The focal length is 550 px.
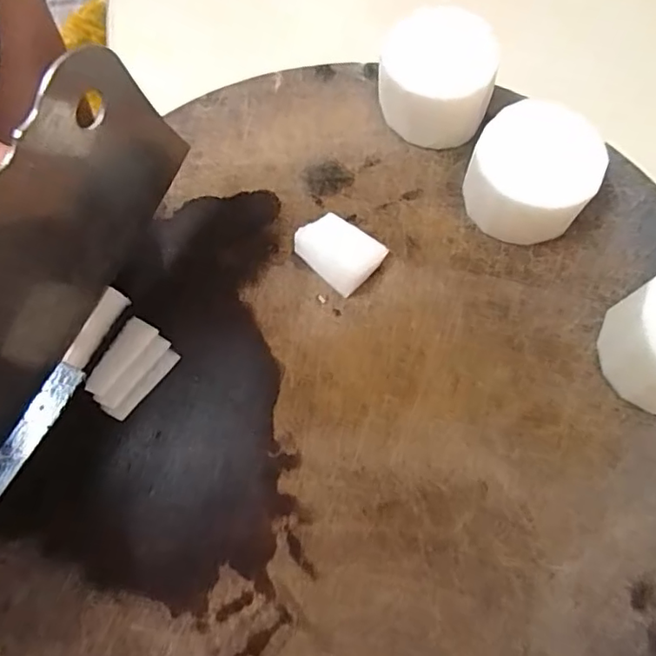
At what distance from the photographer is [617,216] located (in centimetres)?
24.1

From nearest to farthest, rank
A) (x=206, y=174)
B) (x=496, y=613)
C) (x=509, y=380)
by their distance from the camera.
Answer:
1. (x=496, y=613)
2. (x=509, y=380)
3. (x=206, y=174)

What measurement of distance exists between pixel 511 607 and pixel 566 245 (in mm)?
144

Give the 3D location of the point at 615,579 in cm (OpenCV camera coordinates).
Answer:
(10.0, 8.6, 19.5)

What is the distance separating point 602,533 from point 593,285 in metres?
0.098

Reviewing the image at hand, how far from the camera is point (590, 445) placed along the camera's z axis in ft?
0.691

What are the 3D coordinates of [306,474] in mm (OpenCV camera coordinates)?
(-8, 54, 211)

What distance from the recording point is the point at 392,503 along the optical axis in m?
0.208

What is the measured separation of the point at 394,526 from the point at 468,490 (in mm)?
30

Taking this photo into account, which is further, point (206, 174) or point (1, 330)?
point (206, 174)

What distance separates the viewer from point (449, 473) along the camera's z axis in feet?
0.690

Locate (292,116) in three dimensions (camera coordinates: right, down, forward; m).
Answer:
(-0.017, -0.102, 0.261)

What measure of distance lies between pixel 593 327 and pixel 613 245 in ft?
0.135

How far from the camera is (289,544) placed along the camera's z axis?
204 millimetres

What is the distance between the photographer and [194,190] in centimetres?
25.0

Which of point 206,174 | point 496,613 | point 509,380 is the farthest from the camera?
point 206,174

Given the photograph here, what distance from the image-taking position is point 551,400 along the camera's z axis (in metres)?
0.217

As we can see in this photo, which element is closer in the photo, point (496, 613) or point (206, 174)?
point (496, 613)

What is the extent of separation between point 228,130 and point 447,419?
16.6 centimetres

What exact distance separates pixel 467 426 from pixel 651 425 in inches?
2.77

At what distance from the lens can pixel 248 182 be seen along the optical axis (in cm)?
25.0

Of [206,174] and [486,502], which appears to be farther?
[206,174]

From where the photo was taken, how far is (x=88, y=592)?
19.9 centimetres
